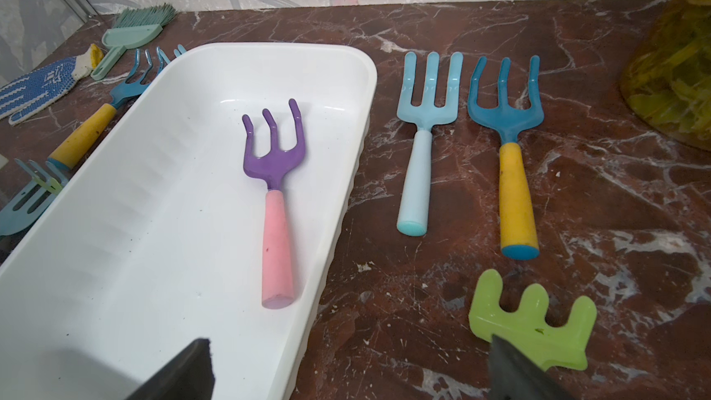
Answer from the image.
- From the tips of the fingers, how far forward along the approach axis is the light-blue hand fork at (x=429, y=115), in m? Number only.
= 0.245
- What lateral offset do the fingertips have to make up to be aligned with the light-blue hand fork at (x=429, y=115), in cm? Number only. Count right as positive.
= 8.7
